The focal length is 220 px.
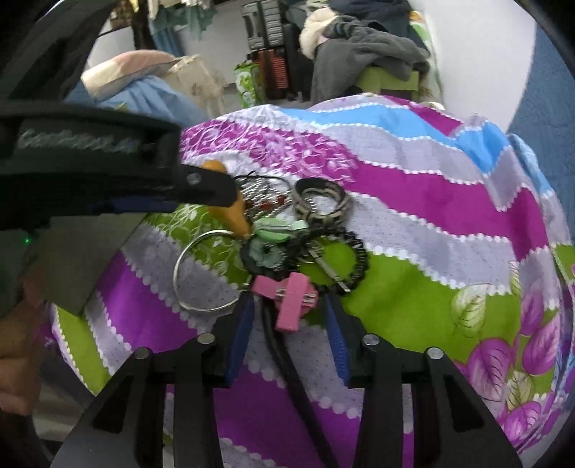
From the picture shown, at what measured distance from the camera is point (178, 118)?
0.52 metres

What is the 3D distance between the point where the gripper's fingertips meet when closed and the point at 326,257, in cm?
4.0

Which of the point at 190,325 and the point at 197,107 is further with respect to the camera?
the point at 197,107

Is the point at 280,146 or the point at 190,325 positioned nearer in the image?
the point at 190,325

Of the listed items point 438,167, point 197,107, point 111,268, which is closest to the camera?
point 111,268

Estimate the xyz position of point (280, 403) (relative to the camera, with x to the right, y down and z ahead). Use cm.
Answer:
(-0.3, 8.5, 9.3)

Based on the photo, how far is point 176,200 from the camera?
8.8cm

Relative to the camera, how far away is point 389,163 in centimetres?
19.7

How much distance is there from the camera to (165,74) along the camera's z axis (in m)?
0.44

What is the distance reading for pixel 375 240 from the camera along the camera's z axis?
0.480ft

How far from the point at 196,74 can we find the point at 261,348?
2.798 ft

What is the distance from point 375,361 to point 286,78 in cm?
169.6

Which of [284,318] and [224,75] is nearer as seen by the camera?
[284,318]

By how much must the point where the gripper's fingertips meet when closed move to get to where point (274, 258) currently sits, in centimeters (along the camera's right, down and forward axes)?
(-0.9, -2.5, 1.1)

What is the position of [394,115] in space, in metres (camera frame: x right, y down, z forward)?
(0.139, -0.161, 0.226)

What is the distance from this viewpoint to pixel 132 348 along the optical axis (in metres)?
0.11

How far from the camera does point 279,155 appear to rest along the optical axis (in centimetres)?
21.7

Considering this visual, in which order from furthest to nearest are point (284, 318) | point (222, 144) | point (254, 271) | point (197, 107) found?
point (197, 107)
point (222, 144)
point (254, 271)
point (284, 318)

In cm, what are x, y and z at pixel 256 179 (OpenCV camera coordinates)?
(-2.8, -5.6, 19.8)

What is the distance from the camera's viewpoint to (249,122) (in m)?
0.24

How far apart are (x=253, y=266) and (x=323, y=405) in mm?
92

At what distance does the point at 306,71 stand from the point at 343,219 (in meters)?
1.44

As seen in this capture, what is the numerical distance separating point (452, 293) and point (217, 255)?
0.17m

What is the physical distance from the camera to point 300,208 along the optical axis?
0.16 m

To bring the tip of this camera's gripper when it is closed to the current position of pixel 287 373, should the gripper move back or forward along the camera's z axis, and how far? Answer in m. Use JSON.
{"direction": "back", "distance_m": 0.029}

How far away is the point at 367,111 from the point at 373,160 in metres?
0.10

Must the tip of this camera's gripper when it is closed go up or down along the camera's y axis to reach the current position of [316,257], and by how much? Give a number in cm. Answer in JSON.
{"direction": "up", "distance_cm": 2.5}
